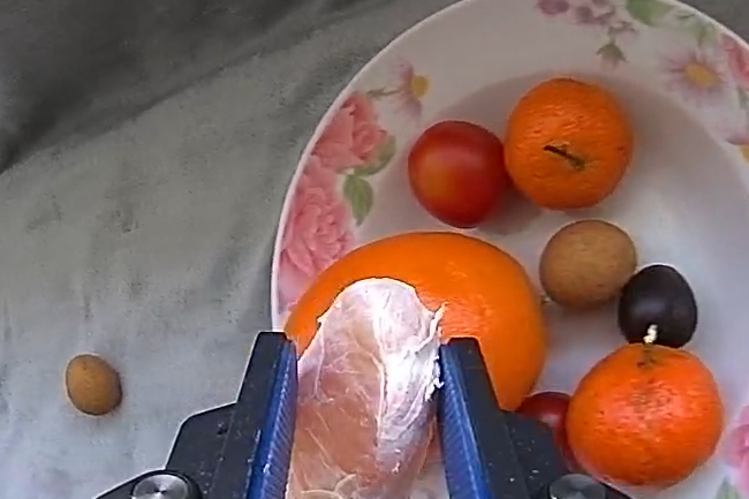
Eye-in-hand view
Quick check: is the orange @ [567, 129] less than 2 centimetres wide?
Answer:
no
Looking at the picture, would you say the orange @ [567, 129] is left or right of the flowered plate @ [733, 191]?
Answer:
left
